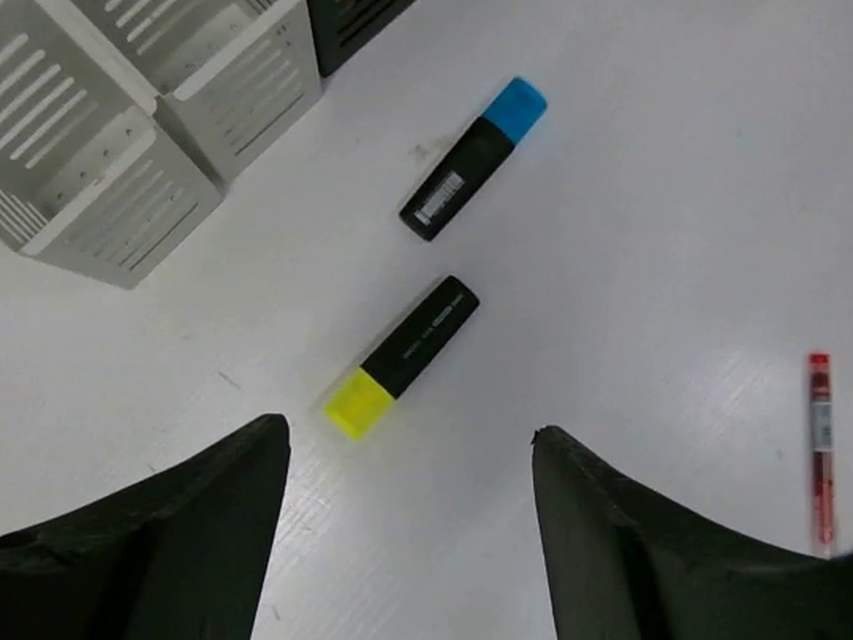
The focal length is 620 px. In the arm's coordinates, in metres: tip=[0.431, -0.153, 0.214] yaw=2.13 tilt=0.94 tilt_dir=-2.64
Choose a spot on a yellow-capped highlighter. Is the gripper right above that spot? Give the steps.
Yellow-capped highlighter: at (391, 368)
Where the gripper would land: (396, 415)
Error right in the image ≈ -0.002 m
Error up in the image ≈ 0.026 m
Image right, in the arm's axes = (cos(yaw), sin(yaw)) = (cos(2.13), sin(2.13)) = (-0.531, 0.848)
Image up, in the arm's axes = (-sin(yaw), cos(yaw)) = (-0.848, -0.531)
Move = error right × image right + error up × image up = -0.002 × (-0.531, 0.848) + 0.026 × (-0.848, -0.531) = (-0.021, -0.016) m
Goal = tip + move = (0.431, -0.153) + (-0.021, -0.016) = (0.410, -0.169) m
Distance to move = √((-0.021)² + (-0.016)²) = 0.026 m
Lined up (within 0.02 m)? 0.026 ≥ 0.02, so no
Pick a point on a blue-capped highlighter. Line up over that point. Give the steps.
Blue-capped highlighter: at (507, 121)
Where the gripper would land: (396, 415)
Error right in the image ≈ 0.061 m
Error up in the image ≈ 0.165 m
Image right, in the arm's axes = (cos(yaw), sin(yaw)) = (cos(2.13), sin(2.13)) = (-0.531, 0.848)
Image up, in the arm's axes = (-sin(yaw), cos(yaw)) = (-0.848, -0.531)
Move = error right × image right + error up × image up = 0.061 × (-0.531, 0.848) + 0.165 × (-0.848, -0.531) = (-0.172, -0.036) m
Goal = tip + move = (0.431, -0.153) + (-0.172, -0.036) = (0.259, -0.189) m
Distance to move = √((-0.172)² + (-0.036)²) = 0.176 m
Lined up already (within 0.02 m)? 0.176 ≥ 0.02, so no
